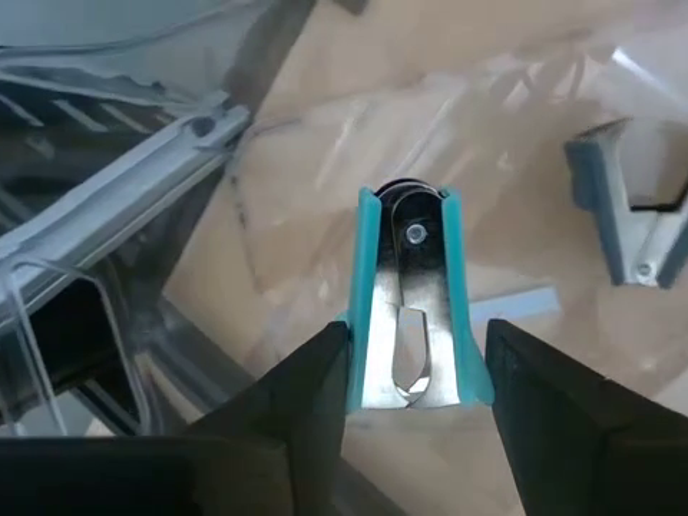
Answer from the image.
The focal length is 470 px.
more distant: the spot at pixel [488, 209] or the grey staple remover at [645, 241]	the spot at pixel [488, 209]
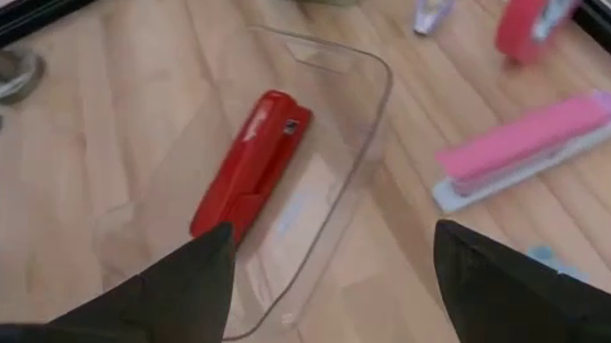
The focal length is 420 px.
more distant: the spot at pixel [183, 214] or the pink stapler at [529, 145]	the spot at pixel [183, 214]
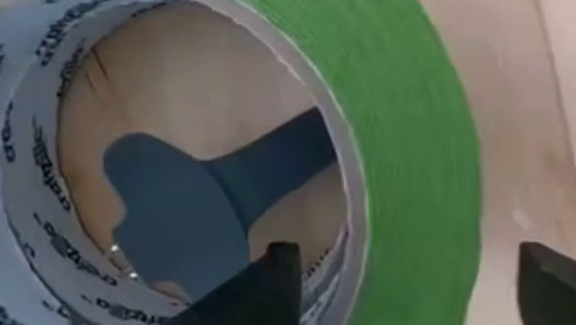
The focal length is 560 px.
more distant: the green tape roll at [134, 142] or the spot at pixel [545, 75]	the spot at pixel [545, 75]
